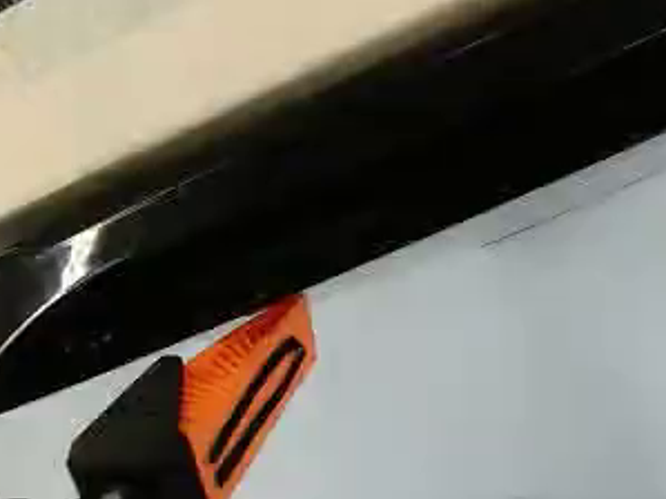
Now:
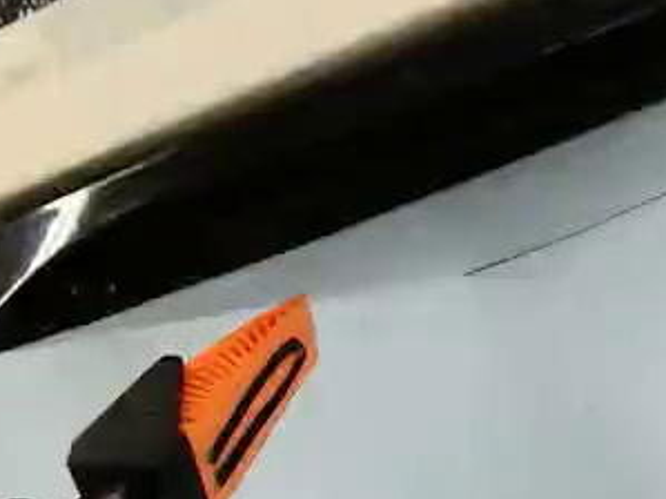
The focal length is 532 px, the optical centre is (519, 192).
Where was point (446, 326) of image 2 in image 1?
[458, 295]
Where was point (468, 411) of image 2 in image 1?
[483, 377]
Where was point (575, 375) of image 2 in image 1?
[588, 341]
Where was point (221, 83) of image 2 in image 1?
[201, 100]
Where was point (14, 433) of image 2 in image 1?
[39, 408]
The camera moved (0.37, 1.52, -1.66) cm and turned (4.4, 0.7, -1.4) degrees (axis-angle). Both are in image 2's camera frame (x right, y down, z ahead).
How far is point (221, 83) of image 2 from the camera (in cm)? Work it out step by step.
Same point in image 1: (201, 100)
Lens distortion: small
With the camera's turn undone = (201, 100) rotated by (-4.4, -0.7, 1.4) degrees = (197, 133)
Parallax in y = 133 - 83 = 50 px
Pixels from centre = 133 - 192 = -59 px
Depth = (focal length * move down - pixels from centre * move ahead) / parallax = (532 * 1.52 - (-59) * (-1.66)) / 50 = (808.64 - 97.94) / 50 = 710.7 / 50 = 14.2 cm
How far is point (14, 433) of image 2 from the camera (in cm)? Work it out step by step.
Same point in image 1: (39, 408)
Lens distortion: too large to triangulate
Depth ≈ 95.5 cm
